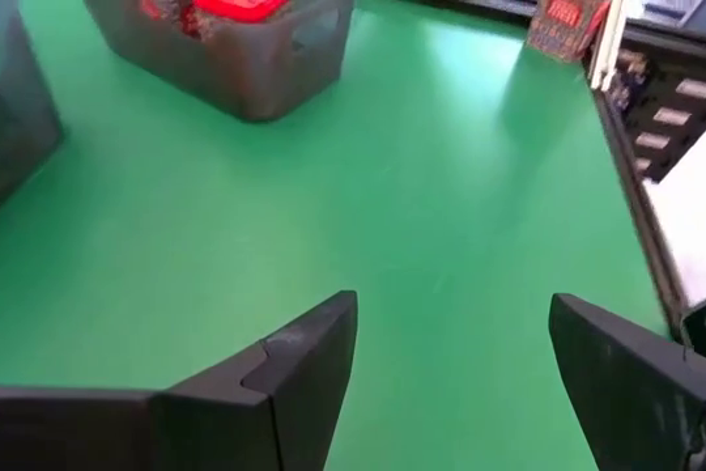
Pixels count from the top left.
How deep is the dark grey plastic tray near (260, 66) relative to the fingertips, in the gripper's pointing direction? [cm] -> approximately 21.5 cm
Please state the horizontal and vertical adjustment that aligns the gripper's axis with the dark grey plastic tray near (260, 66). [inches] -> 4.3 in left and 2.7 in up
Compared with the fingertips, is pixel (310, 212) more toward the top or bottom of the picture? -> top
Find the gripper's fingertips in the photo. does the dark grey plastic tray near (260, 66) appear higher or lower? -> higher
